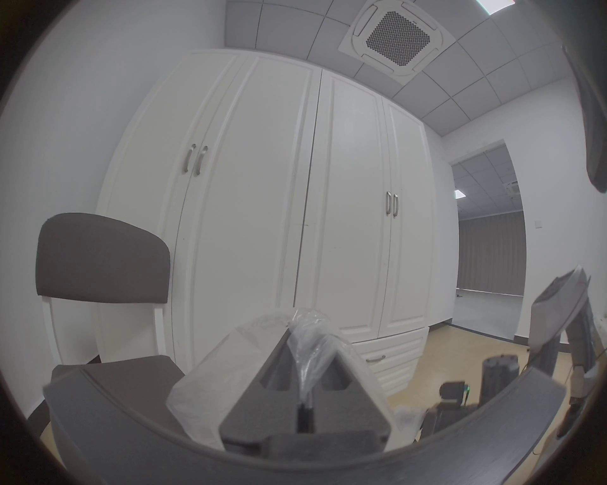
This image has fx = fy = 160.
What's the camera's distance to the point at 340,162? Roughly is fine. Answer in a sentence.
The distance from the camera to the point at 340,162 comes out to 61 centimetres.
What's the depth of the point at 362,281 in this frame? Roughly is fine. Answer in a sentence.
The point at 362,281 is at a depth of 61 centimetres.
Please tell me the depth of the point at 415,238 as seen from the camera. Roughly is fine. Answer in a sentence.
From where the picture was taken, the point at 415,238 is about 71 centimetres away.
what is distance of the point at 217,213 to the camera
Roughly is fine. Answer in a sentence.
From the lens, the point at 217,213 is about 47 centimetres away.
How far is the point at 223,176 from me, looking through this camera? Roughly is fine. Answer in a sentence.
The point at 223,176 appears at a camera distance of 48 centimetres.
